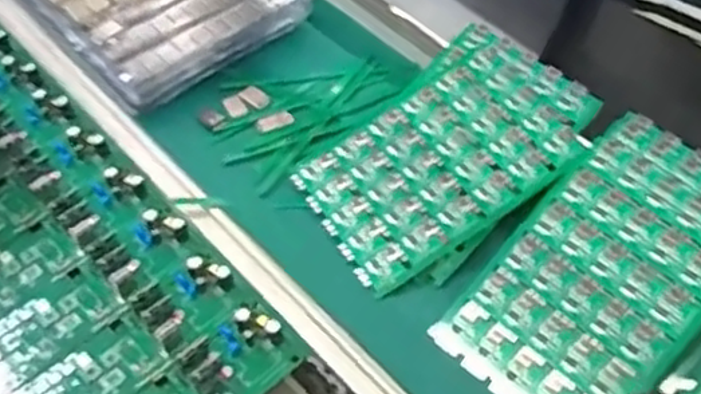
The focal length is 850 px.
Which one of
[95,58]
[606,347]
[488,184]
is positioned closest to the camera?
[606,347]

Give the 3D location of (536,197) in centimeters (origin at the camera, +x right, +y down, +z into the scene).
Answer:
(11.6, 0.0, 52.4)

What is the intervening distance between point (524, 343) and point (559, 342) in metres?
0.020

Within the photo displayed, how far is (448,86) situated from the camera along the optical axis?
0.567m

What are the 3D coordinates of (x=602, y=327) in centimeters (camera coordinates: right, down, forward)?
(14.3, 7.4, 48.3)

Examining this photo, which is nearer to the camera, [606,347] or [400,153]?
[606,347]

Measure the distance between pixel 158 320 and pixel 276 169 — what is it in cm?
13.1

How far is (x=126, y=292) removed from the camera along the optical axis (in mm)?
521

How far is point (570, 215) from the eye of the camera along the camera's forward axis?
1.678 feet

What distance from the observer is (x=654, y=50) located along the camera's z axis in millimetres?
597

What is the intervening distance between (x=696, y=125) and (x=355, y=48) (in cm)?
25.3

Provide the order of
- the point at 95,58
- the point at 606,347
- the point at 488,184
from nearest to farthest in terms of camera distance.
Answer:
the point at 606,347
the point at 488,184
the point at 95,58

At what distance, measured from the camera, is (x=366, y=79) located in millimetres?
629

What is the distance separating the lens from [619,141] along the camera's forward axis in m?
0.523

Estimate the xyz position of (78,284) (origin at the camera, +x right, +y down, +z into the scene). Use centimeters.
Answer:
(-16.8, 5.4, 53.8)

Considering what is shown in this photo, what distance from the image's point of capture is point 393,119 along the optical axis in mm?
565

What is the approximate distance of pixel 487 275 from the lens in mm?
510

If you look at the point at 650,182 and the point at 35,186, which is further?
the point at 35,186

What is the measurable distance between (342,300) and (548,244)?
0.130 m

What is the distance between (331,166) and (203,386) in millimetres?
161

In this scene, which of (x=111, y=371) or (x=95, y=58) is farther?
(x=95, y=58)

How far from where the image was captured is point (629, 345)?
477 millimetres

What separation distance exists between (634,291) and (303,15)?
1.057 feet
